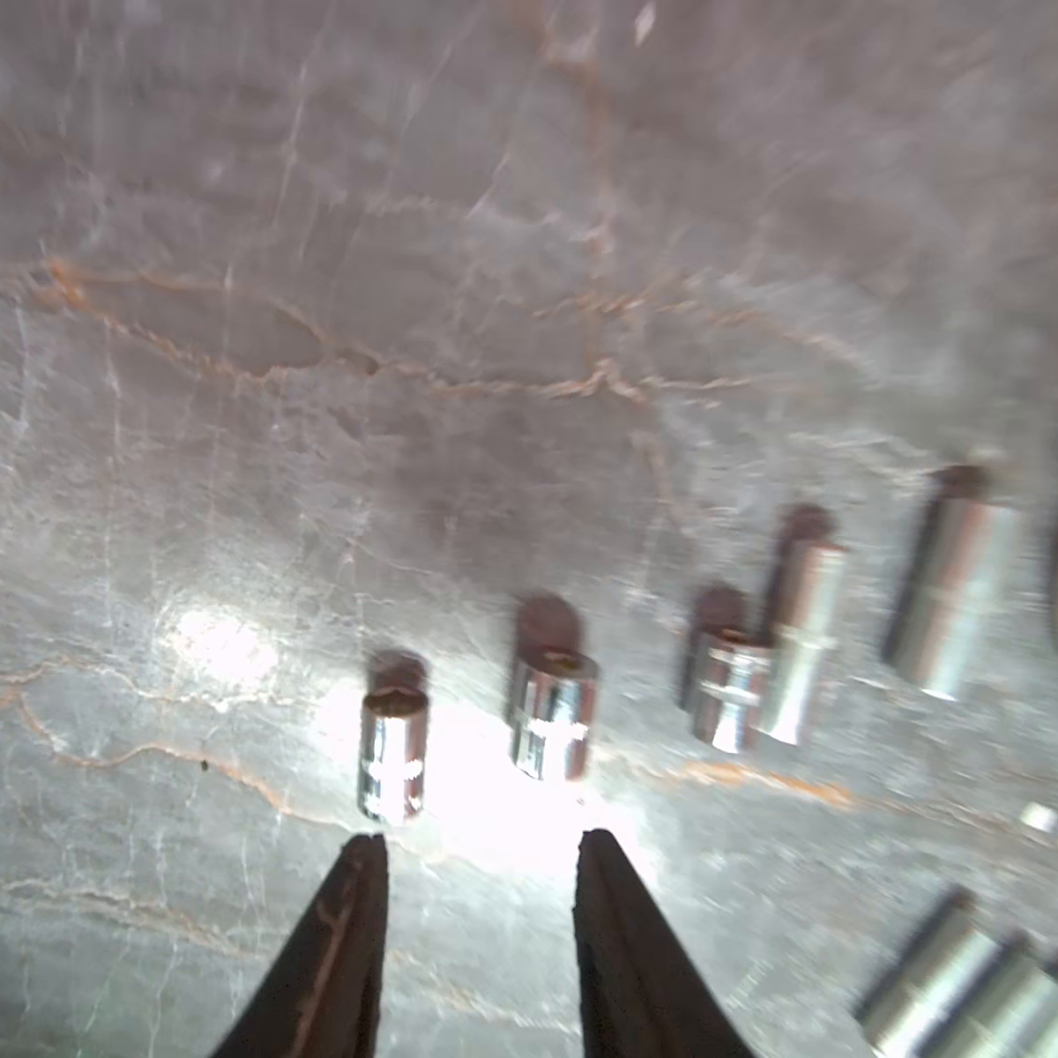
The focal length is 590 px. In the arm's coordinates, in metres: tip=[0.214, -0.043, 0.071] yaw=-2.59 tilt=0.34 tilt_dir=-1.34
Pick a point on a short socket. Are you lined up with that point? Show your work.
Short socket: at (394, 711)
Where the gripper would land: (454, 697)
Error right in the picture ≈ -0.015 m
Error up in the picture ≈ 0.003 m
Picture right, in the arm's axes = (cos(yaw), sin(yaw)) = (cos(-2.59), sin(-2.59)) = (-0.852, -0.524)
Picture up, in the arm's axes = (-sin(yaw), cos(yaw)) = (0.524, -0.852)
Move = error right × picture right + error up × picture up = -0.015 × (-0.852, -0.524) + 0.003 × (0.524, -0.852) = (0.014, 0.005) m
Target = tip + move = (0.214, -0.043) + (0.014, 0.005) = (0.228, -0.038) m
Length of the move = √(0.014² + 0.005²) = 0.015 m
Lined up (within 0.02 m)? 0.015 < 0.02, so yes
